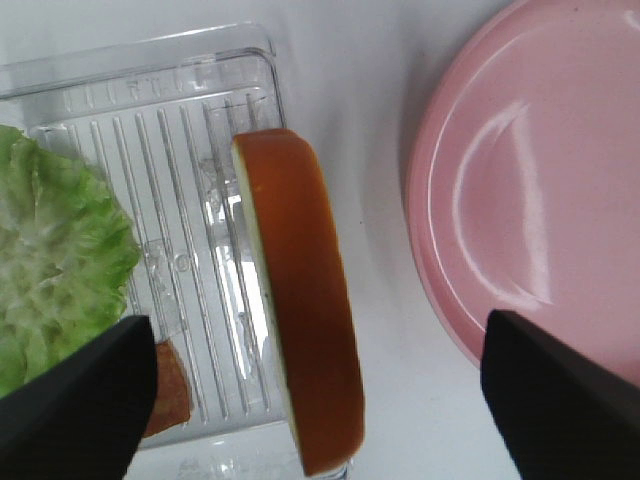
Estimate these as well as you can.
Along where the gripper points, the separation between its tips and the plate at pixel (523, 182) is 13.7 centimetres.
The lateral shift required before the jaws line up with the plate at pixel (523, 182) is 10.5 centimetres right.
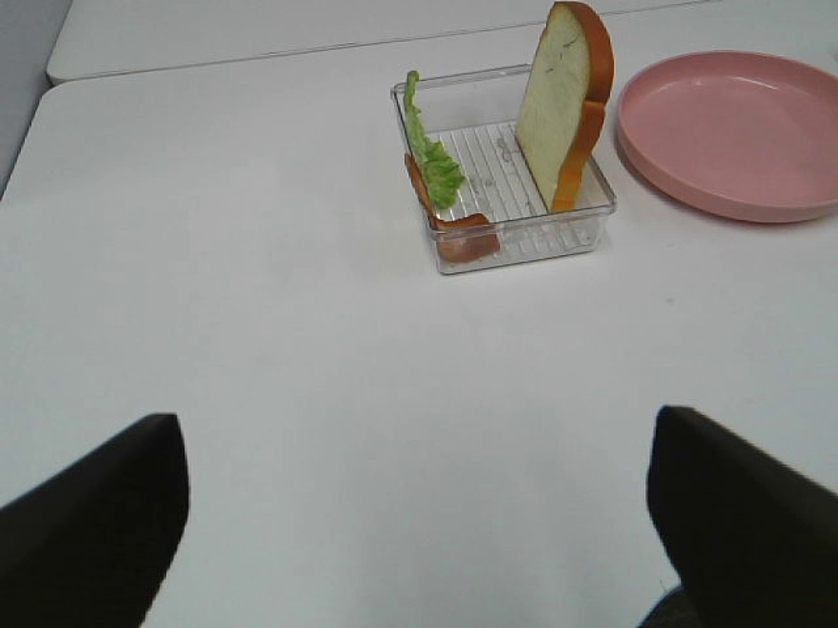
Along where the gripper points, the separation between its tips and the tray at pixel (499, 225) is 32.8 centimetres.
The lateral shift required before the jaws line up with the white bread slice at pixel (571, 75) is 11.4 centimetres right.
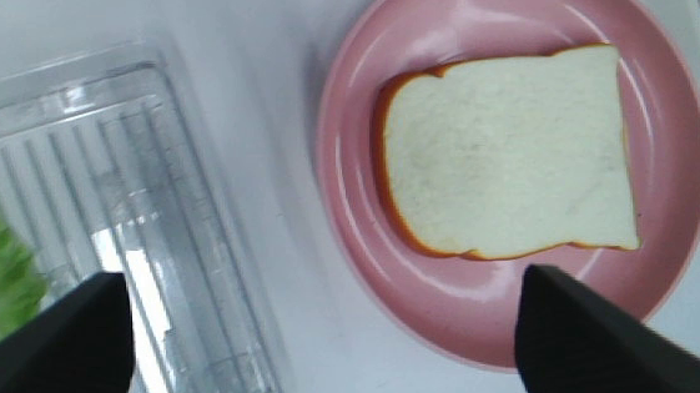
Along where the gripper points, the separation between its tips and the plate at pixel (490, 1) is 23.2 centimetres.
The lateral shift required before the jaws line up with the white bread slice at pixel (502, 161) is 9.1 centimetres right.
